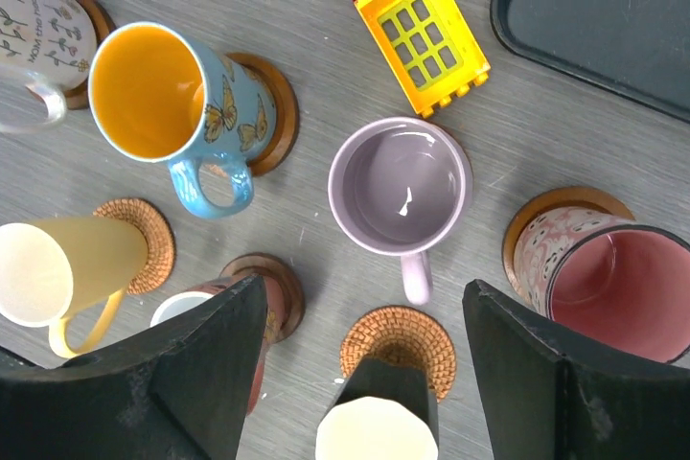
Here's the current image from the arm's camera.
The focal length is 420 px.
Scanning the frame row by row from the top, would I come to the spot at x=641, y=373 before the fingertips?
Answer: nope
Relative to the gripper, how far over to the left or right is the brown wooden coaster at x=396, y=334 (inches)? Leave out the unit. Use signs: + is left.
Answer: -1.0
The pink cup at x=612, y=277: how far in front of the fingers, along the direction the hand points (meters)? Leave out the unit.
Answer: 0.101
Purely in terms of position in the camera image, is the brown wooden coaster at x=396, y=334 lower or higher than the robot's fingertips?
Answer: lower
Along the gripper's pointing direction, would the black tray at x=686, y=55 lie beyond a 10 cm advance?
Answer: yep
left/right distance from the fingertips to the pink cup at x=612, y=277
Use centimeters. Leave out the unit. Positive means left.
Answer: -19.3
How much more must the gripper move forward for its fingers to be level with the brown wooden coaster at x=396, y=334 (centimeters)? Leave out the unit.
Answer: 9.2
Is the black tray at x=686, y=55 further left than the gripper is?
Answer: nope
